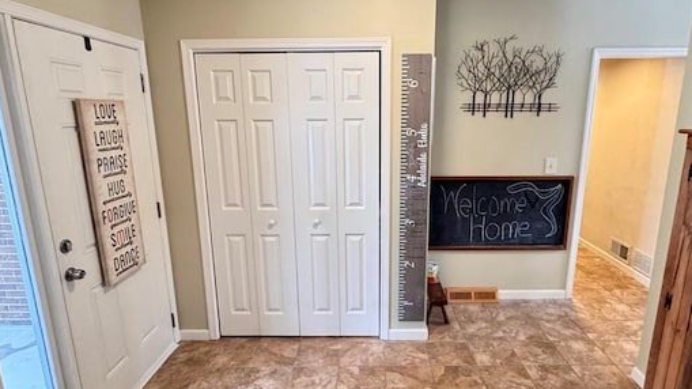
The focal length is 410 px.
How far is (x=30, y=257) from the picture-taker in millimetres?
1821

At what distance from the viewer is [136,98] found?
261 cm

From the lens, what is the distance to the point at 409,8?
259cm

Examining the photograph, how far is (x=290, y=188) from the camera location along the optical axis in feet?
9.38

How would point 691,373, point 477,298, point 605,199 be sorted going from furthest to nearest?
1. point 605,199
2. point 477,298
3. point 691,373

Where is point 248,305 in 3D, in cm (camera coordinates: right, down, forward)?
(-73, 83, 306)

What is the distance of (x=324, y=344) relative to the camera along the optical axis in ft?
9.77

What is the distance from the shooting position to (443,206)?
11.6 ft

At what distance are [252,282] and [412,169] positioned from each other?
1432 millimetres

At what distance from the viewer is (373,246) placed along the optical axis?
2900mm

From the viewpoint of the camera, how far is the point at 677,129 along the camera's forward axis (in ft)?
6.70

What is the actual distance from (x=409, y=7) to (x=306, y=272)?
1919 millimetres

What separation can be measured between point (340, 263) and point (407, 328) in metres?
0.71

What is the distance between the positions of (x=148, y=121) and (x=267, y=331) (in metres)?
1.69

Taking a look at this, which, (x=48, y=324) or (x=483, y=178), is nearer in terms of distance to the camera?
(x=48, y=324)

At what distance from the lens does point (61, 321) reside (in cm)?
194

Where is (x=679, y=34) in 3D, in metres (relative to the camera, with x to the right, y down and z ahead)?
(2.66, -1.27, 3.16)

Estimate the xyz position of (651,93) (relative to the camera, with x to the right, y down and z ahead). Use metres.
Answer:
(2.92, -0.96, 3.77)

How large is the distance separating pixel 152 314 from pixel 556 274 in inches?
130

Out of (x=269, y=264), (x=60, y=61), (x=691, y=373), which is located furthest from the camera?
(x=269, y=264)

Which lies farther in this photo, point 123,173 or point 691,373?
point 123,173

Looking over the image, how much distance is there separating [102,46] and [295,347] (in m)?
2.23
